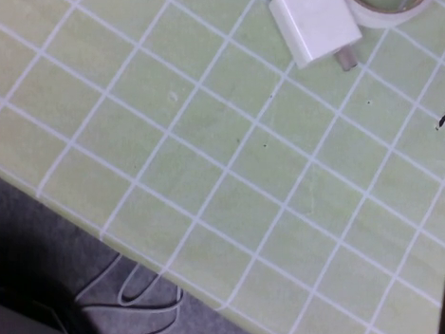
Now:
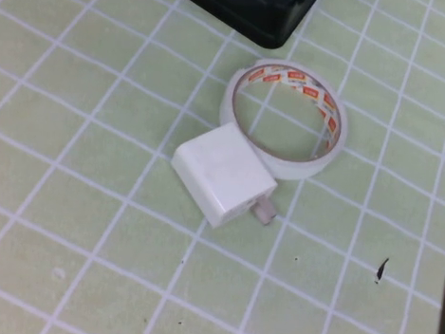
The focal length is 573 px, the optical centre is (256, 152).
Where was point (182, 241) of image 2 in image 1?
[272, 78]
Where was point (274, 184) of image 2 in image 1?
[359, 36]
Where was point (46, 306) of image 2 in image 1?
[163, 122]
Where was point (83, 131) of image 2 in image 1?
out of view
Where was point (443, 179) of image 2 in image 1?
out of view
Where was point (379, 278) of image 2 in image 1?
[440, 125]
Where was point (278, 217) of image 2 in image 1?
[358, 65]
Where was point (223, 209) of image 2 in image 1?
[310, 57]
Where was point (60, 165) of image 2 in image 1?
[173, 1]
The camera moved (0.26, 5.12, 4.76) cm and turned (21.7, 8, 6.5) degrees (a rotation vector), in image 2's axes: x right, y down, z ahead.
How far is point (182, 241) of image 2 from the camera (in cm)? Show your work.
Match in image 1: (272, 78)
Lens distortion: small
Corrected for the turn = (272, 78) rotated by (-21.7, -8, -6.5) degrees = (194, 302)
Disparity in y = 302 − 241 = 61 px
Pixels from centre = 302 − 152 = 150 px
Depth = (focal length × move down − pixels from centre × move ahead) ÷ disparity = (573 × 5.12 − 150 × 4.76) ÷ 61 = (2933.76 − 714) ÷ 61 = 2219.76 ÷ 61 = 36.4 cm
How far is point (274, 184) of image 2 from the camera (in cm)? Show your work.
Match in image 1: (359, 36)
Lens distortion: small
Corrected for the turn = (359, 36) rotated by (-21.7, -8, -6.5) degrees = (276, 249)
Disparity in y = 249 − 184 = 65 px
Pixels from centre = 249 − 152 = 97 px
Depth = (focal length × move down − pixels from centre × move ahead) ÷ disparity = (573 × 5.12 − 97 × 4.76) ÷ 65 = (2933.76 − 461.72) ÷ 65 = 2472.04 ÷ 65 = 38.0 cm
